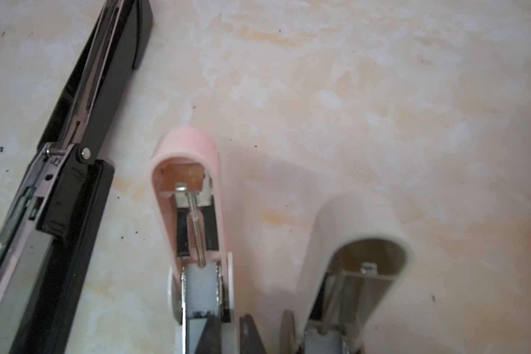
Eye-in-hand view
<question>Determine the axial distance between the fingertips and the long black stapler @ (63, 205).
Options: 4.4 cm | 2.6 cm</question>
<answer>4.4 cm</answer>
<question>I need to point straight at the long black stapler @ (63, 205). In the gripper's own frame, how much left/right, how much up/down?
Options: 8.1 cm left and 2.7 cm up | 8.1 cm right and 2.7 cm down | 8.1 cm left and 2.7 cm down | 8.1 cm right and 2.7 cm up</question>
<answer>8.1 cm left and 2.7 cm up</answer>
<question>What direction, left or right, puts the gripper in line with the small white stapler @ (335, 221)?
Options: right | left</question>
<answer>right</answer>
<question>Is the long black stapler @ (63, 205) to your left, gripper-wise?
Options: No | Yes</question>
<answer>Yes</answer>
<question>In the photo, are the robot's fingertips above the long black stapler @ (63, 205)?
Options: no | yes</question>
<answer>no</answer>
